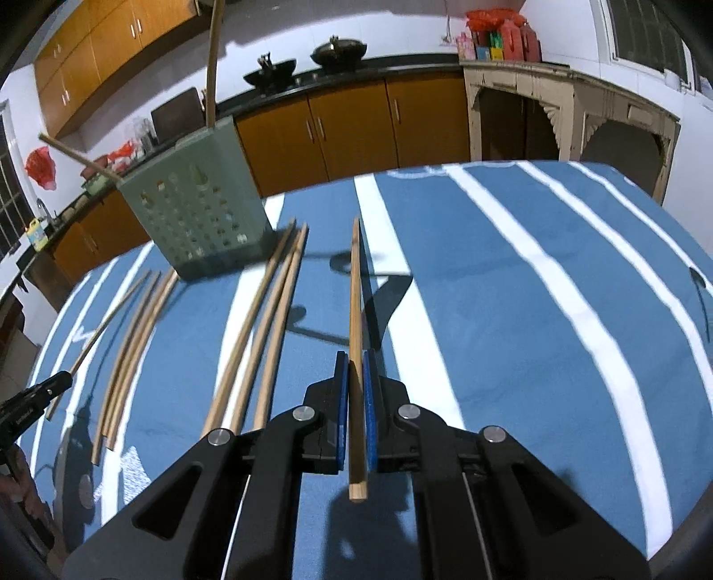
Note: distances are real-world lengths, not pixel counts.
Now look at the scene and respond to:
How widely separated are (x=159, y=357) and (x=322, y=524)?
0.207m

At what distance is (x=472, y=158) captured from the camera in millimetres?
1260

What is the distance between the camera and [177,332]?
226mm

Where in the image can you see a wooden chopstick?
[355,312]

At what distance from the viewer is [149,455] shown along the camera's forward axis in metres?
0.136

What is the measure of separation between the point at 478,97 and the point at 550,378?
1455 mm

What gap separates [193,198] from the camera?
0.215 m

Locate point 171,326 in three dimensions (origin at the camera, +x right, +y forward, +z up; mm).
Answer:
(-189, 233, -38)

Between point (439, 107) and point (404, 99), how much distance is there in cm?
18.5

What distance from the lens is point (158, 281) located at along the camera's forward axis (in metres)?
0.303

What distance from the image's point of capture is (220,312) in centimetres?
23.3

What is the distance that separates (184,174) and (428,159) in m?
1.414

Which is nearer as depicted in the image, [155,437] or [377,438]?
[377,438]

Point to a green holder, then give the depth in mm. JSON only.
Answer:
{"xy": [195, 222], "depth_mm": 235}

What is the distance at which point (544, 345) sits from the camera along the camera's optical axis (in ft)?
0.492

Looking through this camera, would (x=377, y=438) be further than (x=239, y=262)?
No

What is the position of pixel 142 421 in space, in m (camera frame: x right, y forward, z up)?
(-0.179, 0.158, -0.110)

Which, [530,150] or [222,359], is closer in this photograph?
[222,359]

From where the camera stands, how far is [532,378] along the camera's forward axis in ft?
0.449
